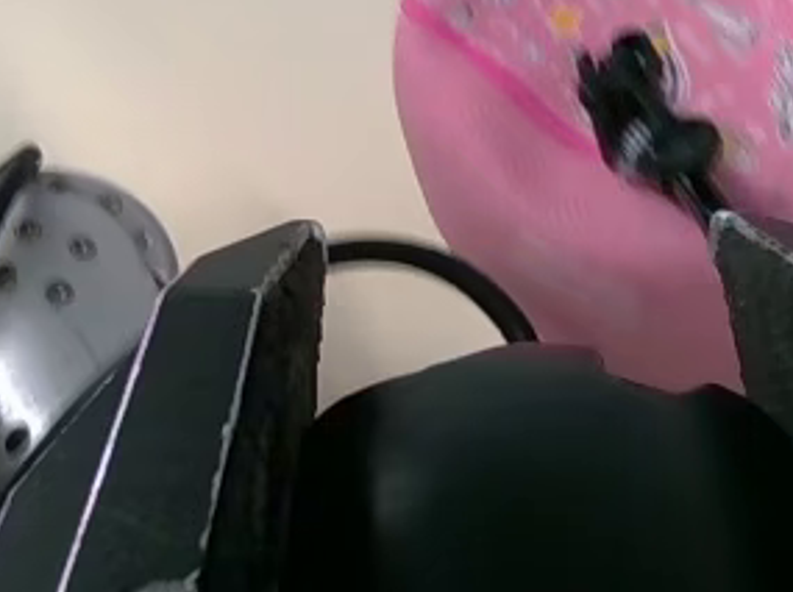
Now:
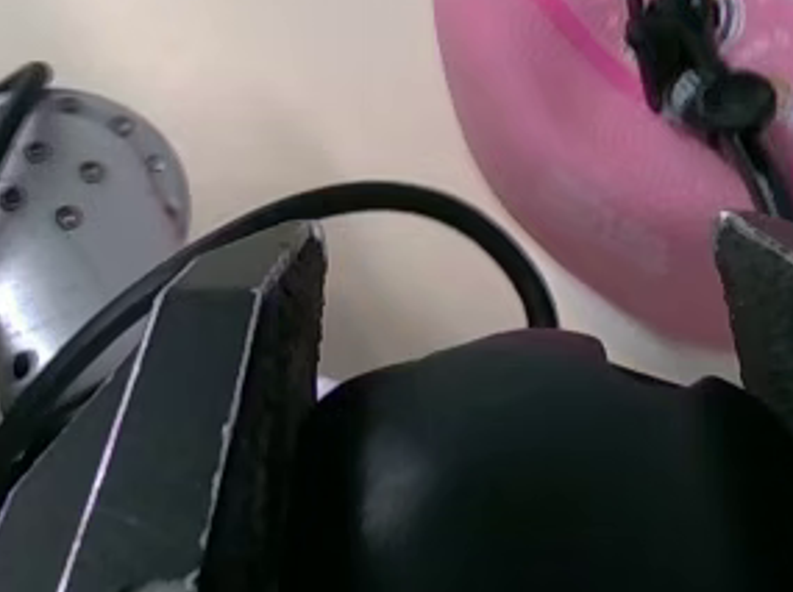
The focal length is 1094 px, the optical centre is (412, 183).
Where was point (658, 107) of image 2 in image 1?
[613, 162]
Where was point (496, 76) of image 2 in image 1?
[460, 153]
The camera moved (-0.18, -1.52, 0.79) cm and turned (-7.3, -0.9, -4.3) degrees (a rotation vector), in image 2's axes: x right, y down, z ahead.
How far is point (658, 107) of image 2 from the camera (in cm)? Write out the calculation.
Match in image 1: (613, 162)
Lens distortion: small
Corrected for the turn = (613, 162) rotated by (7.3, 0.9, 4.3) degrees = (639, 37)
Parallax in y = 37 - 107 = -70 px
Pixels from centre = 37 - 183 = -146 px
Depth = (focal length * move down - pixels from centre * move ahead) / parallax = (1094 * (-1.52) - (-146) * 0.79) / (-70) = (-1662.88 - (-115.34)) / (-70) = -1547.54 / (-70) = 22.1 cm
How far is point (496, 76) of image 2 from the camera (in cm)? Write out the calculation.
Match in image 1: (460, 153)
Lens distortion: small
Corrected for the turn = (460, 153) rotated by (7.3, 0.9, 4.3) degrees = (485, 17)
Parallax in y = 17 - 76 = -59 px
Pixels from centre = 17 - 183 = -166 px
Depth = (focal length * move down - pixels from centre * move ahead) / parallax = (1094 * (-1.52) - (-166) * 0.79) / (-59) = (-1662.88 - (-131.14)) / (-59) = -1531.74 / (-59) = 26.0 cm
